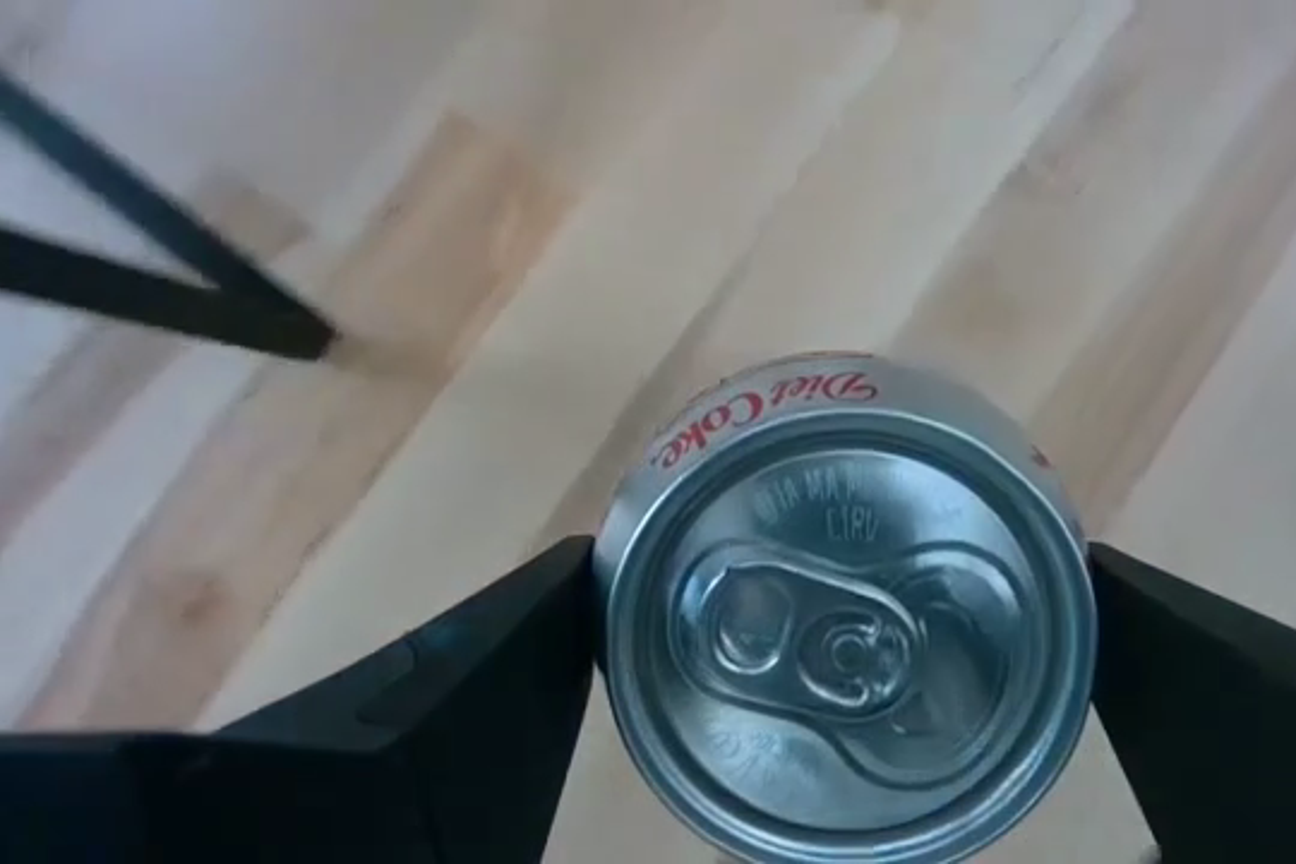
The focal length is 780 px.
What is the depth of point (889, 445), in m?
0.085
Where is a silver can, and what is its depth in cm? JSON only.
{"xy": [846, 601], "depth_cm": 8.7}
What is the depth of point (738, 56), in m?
0.212
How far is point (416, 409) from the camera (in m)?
0.209
